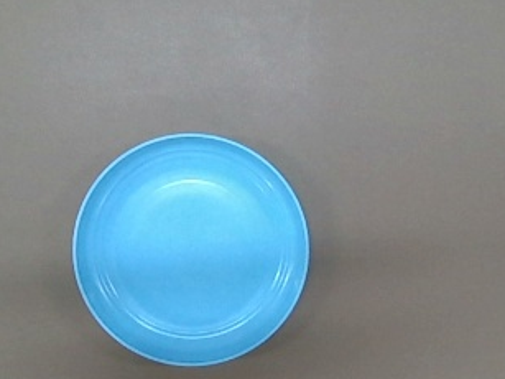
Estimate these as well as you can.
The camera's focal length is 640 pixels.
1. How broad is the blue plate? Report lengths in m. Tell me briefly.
The real width of the blue plate is roughly 0.197 m.
